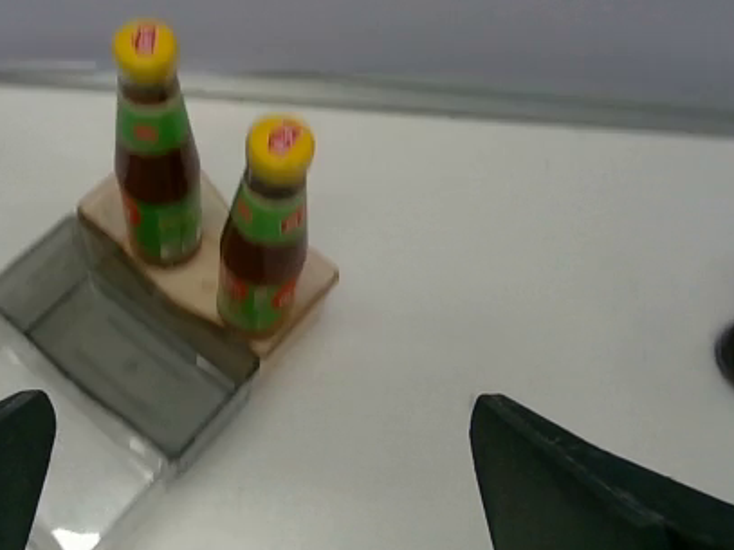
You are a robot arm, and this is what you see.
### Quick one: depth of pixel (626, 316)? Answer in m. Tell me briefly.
0.559 m or so.

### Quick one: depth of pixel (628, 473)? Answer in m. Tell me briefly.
0.100 m or so.

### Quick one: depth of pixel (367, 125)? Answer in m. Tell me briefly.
0.604 m or so.

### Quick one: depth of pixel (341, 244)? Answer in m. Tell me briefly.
0.542 m or so.

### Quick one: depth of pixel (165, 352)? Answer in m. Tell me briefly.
0.470 m or so.

